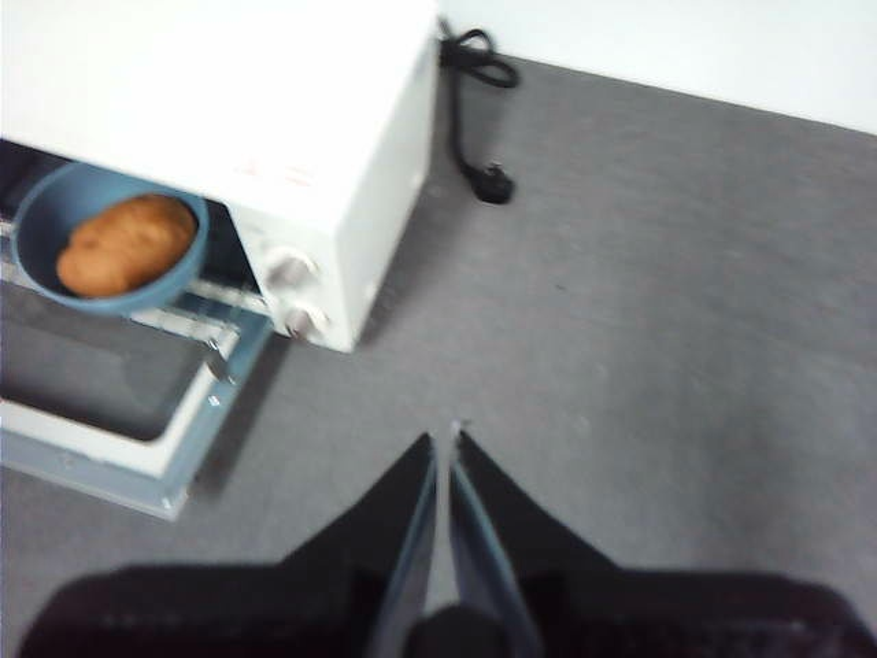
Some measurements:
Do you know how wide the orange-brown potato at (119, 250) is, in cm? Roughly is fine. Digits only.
6
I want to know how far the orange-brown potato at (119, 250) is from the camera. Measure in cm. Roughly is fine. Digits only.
40
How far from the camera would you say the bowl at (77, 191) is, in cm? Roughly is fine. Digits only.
43
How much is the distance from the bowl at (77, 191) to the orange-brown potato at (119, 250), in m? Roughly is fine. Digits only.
0.07
